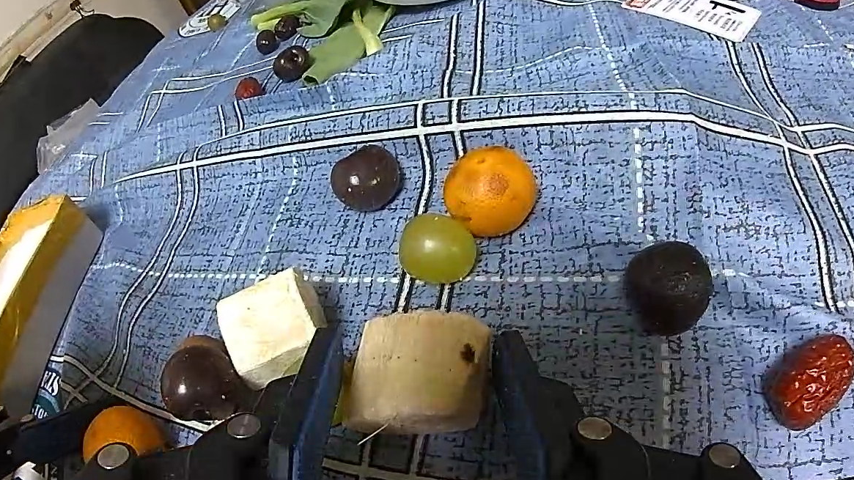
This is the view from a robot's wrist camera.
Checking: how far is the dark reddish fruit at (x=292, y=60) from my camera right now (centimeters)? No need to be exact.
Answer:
~30 cm
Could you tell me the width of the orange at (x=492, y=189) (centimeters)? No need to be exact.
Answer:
~3 cm
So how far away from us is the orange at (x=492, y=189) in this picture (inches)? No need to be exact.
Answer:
~6 in
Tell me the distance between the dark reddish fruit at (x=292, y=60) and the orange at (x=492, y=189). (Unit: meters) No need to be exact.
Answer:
~0.21 m
